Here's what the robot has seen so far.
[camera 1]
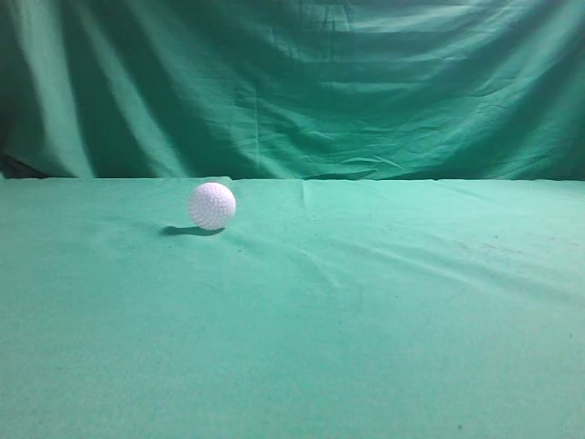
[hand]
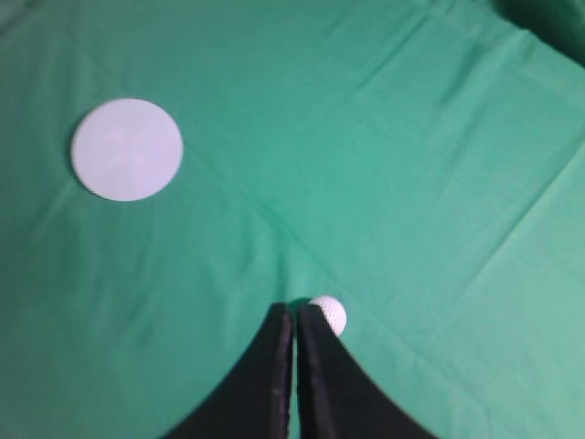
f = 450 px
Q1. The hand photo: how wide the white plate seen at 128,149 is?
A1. about 0.125 metres

